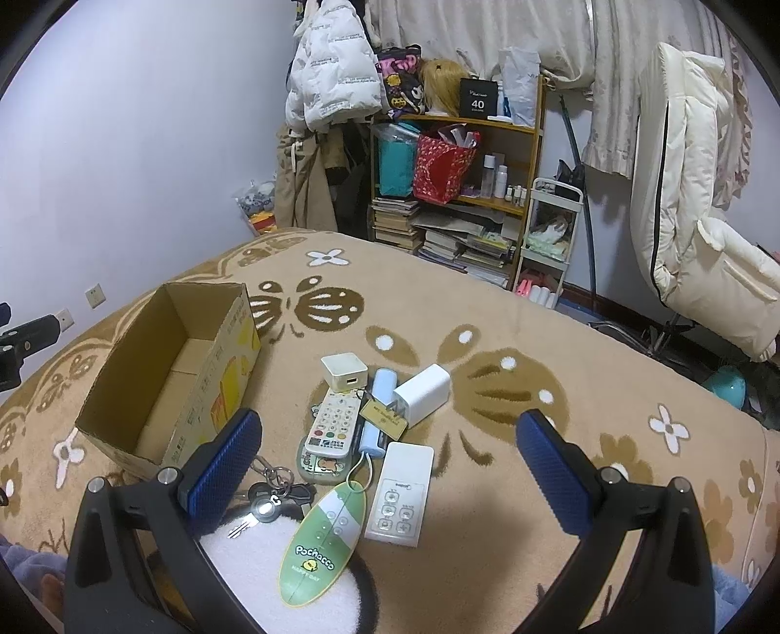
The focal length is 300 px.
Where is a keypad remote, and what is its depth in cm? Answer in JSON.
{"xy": [331, 424], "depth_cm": 28.1}
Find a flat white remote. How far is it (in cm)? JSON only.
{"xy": [400, 493], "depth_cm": 24.7}
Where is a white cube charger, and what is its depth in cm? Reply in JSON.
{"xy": [343, 373], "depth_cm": 32.9}
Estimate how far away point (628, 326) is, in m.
1.097
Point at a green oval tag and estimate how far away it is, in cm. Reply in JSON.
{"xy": [323, 542], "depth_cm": 21.2}
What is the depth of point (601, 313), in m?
1.173
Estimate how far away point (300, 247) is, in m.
0.668
